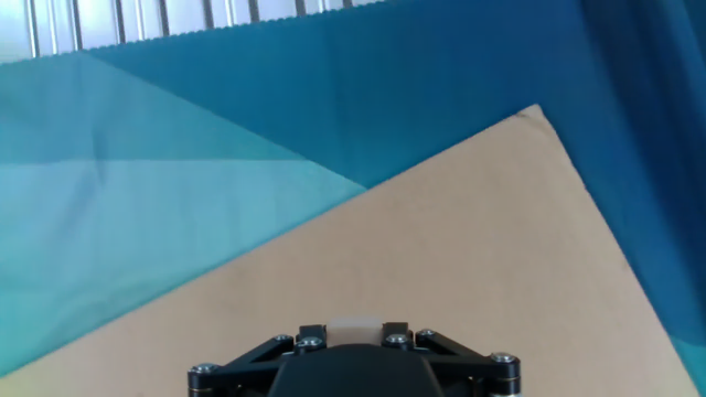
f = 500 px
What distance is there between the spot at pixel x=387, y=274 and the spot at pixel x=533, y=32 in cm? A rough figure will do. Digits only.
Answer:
23
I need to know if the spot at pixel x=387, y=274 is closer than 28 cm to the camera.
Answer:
Nope
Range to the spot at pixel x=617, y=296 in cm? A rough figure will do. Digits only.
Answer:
39
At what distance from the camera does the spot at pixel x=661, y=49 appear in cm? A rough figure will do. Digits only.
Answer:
38
